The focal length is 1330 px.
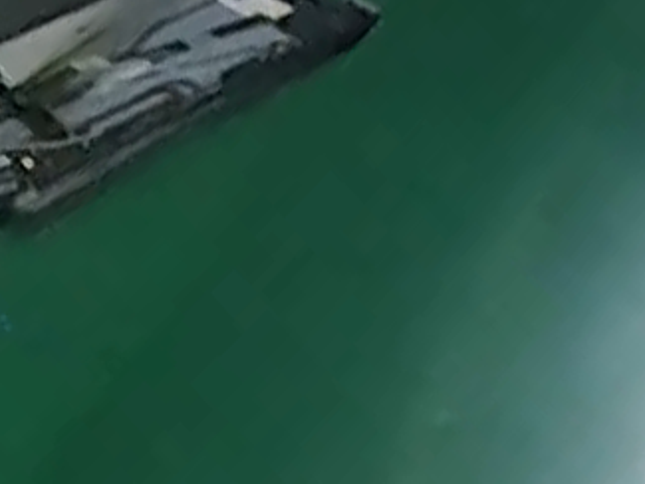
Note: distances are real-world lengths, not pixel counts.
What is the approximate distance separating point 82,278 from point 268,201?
3.44 inches

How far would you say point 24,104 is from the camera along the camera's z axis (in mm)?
713

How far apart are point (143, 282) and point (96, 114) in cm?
14.4

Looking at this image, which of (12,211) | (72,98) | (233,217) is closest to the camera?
(233,217)

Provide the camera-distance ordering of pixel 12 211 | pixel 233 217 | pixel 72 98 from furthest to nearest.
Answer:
pixel 72 98 > pixel 12 211 > pixel 233 217

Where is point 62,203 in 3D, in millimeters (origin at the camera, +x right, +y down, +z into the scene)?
(-120, -18, 627)

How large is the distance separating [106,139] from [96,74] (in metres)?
0.070

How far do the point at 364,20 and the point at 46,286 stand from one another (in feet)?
0.802

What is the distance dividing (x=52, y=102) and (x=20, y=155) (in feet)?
0.185

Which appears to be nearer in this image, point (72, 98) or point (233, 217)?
point (233, 217)

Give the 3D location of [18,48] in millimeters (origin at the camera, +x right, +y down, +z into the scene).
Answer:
(-171, -110, 764)

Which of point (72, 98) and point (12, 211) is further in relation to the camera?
point (72, 98)

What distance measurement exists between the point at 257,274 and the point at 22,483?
4.91 inches

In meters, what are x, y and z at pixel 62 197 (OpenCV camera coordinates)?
(-0.122, -0.021, 0.638)

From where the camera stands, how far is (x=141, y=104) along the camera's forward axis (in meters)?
0.692

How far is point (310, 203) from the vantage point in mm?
599

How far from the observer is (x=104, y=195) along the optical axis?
0.608 metres

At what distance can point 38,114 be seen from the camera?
702 millimetres

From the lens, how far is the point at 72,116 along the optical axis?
69.4 cm

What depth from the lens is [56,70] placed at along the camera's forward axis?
733mm

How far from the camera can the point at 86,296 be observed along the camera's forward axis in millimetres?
588

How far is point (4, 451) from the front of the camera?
1.835 feet
